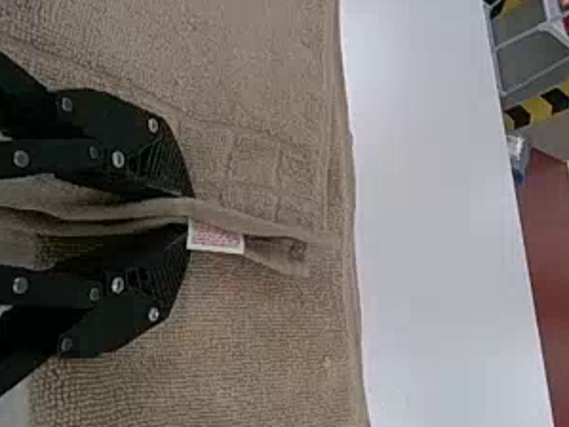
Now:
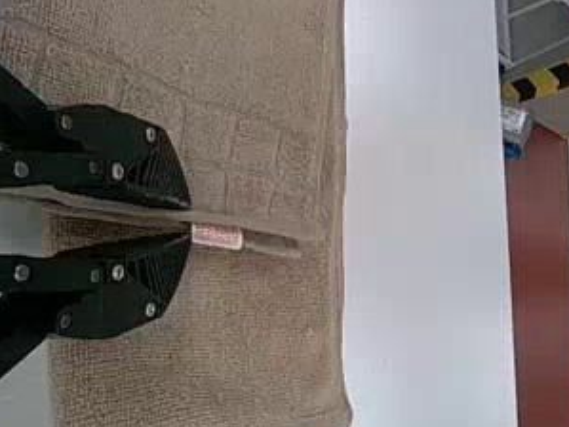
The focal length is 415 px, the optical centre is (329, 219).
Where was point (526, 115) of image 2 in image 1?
[523, 141]
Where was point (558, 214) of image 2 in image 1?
[566, 238]
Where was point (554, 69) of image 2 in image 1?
[546, 95]
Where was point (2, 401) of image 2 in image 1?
out of view
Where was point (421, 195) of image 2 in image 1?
[433, 220]
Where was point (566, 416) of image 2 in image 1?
out of view
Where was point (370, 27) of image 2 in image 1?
[365, 53]
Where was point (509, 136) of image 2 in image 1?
[508, 163]
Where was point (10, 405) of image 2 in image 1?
out of view
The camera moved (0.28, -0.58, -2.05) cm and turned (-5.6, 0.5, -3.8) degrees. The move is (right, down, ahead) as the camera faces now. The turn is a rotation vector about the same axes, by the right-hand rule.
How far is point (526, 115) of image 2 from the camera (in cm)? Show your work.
Match in image 1: (523, 141)
Lens distortion: small
Corrected for the turn = (523, 141) rotated by (5.6, -0.5, 3.8) degrees = (529, 112)
Shift in x = 529 - 526 = 3 px, too small to triangulate
Depth by eye ≈ 194.1 cm
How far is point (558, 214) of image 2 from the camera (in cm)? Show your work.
Match in image 1: (566, 238)
Lens distortion: small
Corrected for the turn = (566, 238) rotated by (5.6, -0.5, 3.8) degrees = (560, 213)
Shift in x = 560 - 558 = 2 px, too small to triangulate
Depth by eye ≈ 245.2 cm
